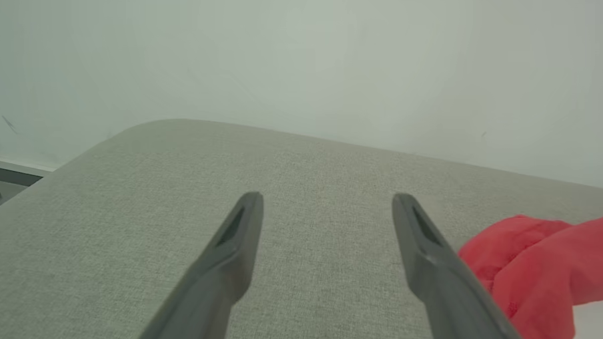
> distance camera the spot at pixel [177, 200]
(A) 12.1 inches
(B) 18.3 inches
A
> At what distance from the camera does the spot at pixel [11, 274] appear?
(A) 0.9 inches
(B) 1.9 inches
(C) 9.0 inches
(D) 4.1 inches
C
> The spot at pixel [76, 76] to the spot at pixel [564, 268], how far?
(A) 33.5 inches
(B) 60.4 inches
A
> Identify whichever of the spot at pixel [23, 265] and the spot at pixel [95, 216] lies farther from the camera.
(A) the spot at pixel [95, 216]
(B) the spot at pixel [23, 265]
A
